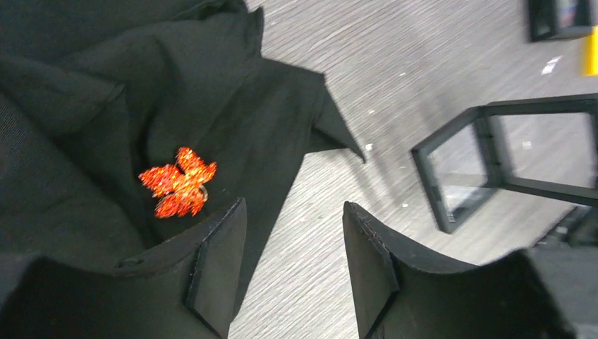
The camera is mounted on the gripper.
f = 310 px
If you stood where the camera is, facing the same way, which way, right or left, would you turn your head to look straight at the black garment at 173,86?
left

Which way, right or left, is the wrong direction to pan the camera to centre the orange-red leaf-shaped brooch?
right

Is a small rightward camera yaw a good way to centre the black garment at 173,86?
no

